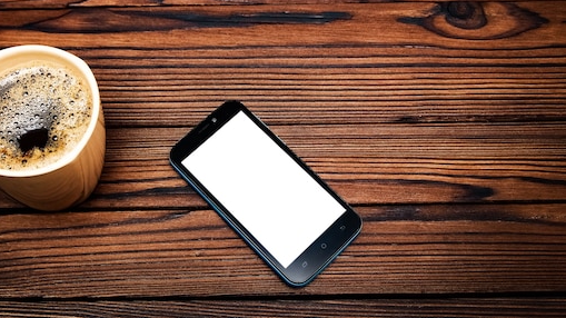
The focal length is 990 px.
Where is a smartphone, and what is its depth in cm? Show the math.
Position in the image: (266, 192)
Edge pixels: (197, 126), (333, 259)
Size in pixels = sqrt((333 - 197)**2 + (259 - 126)**2) = 190 px
Physical size ~ 12.8 cm
Depth = focal length * physical size / size in pixels = 990 * 12.8 / 190 = 66.7 cm
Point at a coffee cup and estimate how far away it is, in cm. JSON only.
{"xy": [23, 126], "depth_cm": 62.1}
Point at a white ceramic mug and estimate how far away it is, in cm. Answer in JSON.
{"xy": [19, 181], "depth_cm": 59.4}
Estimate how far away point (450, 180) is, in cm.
67.2
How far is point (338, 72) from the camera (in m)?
0.70
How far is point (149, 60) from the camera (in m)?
0.71
